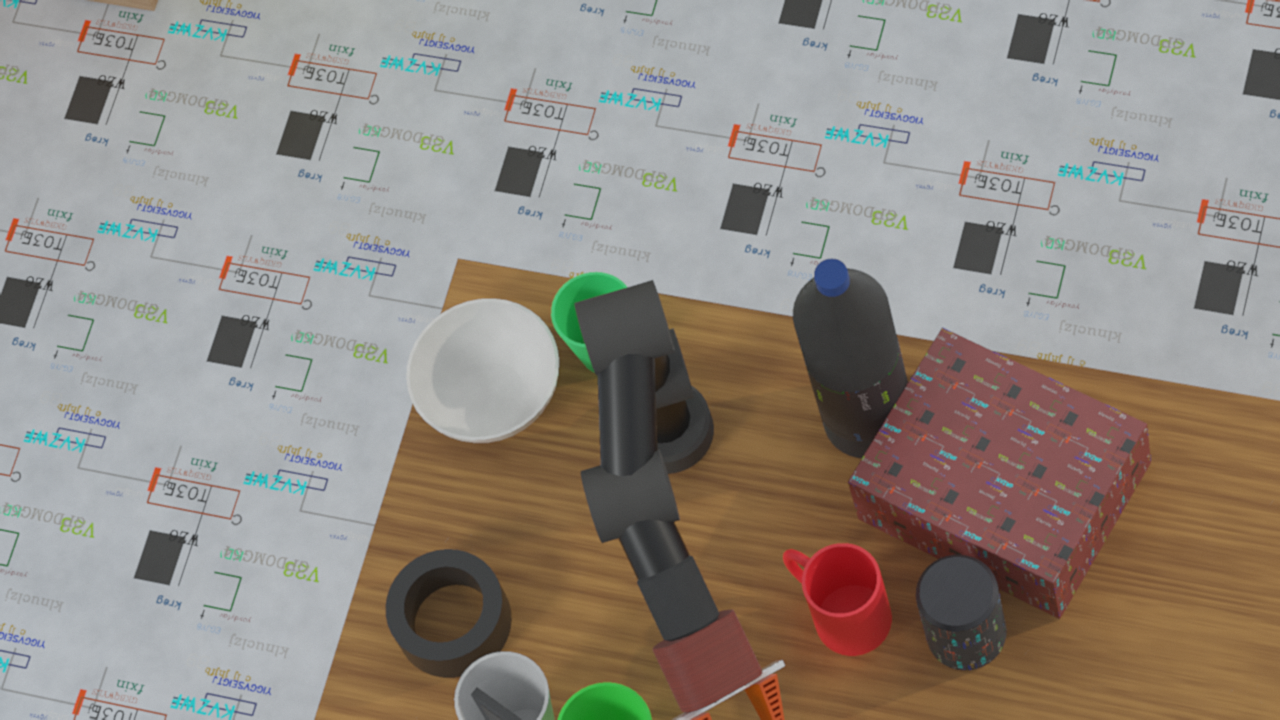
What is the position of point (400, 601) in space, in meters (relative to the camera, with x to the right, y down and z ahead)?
(-0.225, 0.227, 3.513)

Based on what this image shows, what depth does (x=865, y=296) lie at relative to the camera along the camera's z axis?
3323mm

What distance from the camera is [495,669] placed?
134.71 inches

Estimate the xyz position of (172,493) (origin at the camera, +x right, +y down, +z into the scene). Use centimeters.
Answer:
(-55.1, 15.7, 441.0)

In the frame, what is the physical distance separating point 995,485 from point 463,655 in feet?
1.699

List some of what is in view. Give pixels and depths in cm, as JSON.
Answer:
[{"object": "bottle", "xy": [849, 353], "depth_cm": 333.8}, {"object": "can", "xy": [961, 612], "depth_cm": 335.1}]

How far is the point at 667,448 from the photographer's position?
354.8cm

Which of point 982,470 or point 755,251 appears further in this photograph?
point 755,251

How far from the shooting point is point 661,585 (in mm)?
3297

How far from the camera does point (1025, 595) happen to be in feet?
11.297

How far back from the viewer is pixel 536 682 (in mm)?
3424

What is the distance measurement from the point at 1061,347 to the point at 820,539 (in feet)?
2.825

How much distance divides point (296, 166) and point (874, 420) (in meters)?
1.302

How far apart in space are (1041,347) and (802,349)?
3.201 feet

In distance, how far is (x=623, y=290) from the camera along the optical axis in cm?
328.9

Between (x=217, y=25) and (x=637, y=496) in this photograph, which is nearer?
(x=637, y=496)

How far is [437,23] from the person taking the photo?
4.623 metres

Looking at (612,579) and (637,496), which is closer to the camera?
(637,496)
